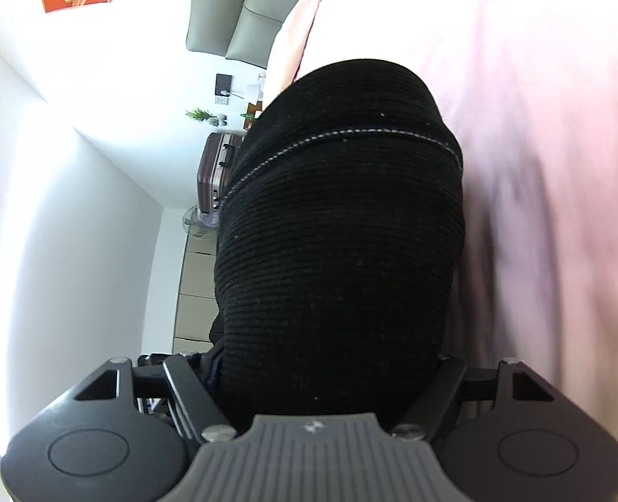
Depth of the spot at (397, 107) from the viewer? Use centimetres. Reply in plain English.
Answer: The estimated depth of the spot at (397, 107) from the camera is 9.4 cm.
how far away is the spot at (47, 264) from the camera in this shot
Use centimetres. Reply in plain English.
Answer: In this image, the depth of the spot at (47, 264) is roughly 188.2 cm.
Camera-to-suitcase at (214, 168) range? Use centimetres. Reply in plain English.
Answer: In camera coordinates, the suitcase at (214, 168) has a depth of 195.1 cm.
